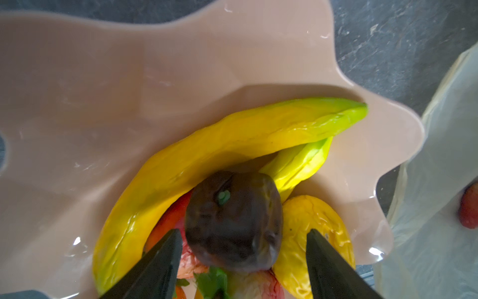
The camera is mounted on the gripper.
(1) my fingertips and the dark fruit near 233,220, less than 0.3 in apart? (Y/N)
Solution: N
